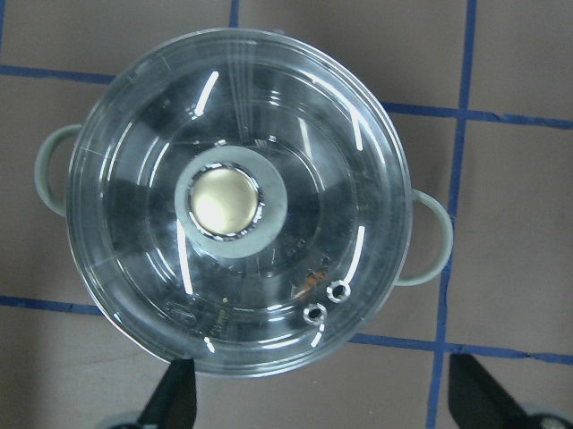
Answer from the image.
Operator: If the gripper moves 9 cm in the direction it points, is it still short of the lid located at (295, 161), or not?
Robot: yes
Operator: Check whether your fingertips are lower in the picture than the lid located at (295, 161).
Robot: Yes.
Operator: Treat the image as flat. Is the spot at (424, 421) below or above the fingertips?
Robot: The spot at (424, 421) appears below the fingertips in the image.
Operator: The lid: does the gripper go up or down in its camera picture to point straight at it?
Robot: Go up to aim at the lid.
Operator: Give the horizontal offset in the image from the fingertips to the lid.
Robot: About 0.7 cm left, I think.
